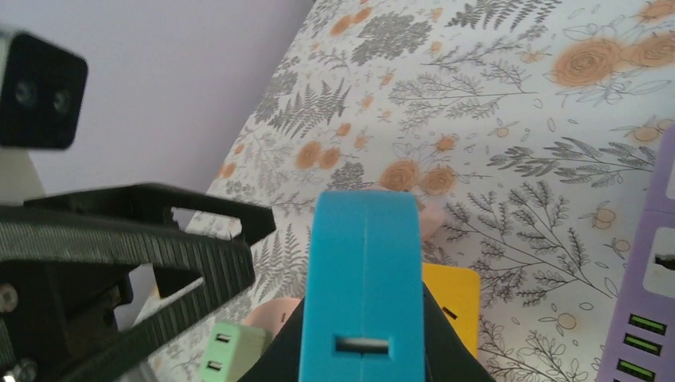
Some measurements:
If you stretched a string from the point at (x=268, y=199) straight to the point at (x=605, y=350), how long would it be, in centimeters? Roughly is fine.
Best guess: 36 cm.
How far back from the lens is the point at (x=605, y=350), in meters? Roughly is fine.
Maybe 0.16 m.
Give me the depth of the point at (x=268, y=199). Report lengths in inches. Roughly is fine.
17 in or so.
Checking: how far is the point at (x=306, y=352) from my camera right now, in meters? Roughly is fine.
Somewhere near 0.05 m.
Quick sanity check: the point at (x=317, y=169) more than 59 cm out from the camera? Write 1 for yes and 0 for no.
0
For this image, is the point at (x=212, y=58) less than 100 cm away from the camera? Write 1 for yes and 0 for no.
1
